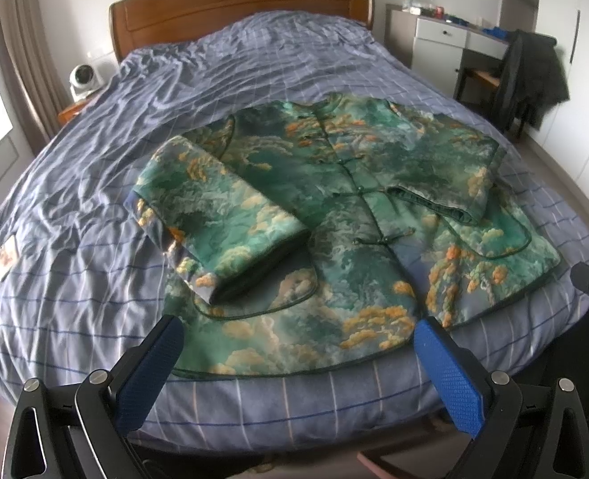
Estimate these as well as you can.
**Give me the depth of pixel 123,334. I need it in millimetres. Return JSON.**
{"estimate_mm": 286}

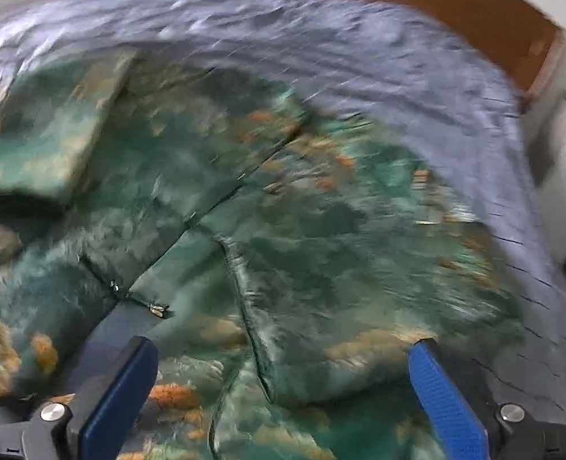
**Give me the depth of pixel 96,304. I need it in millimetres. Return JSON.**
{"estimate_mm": 222}

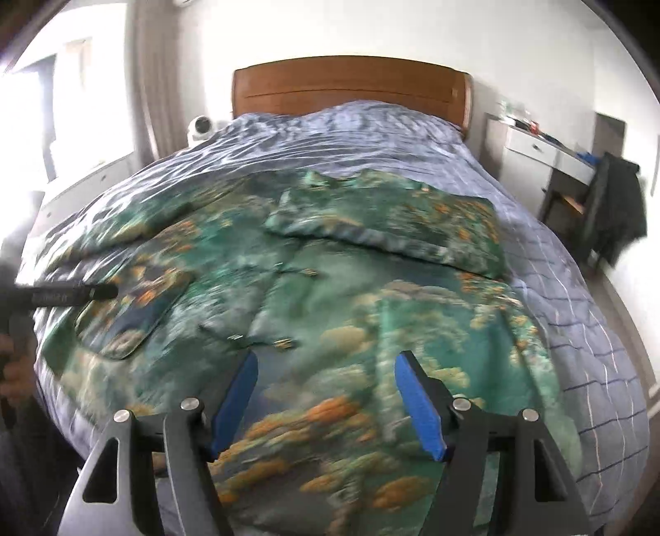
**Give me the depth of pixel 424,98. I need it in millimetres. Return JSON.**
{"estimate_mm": 1326}

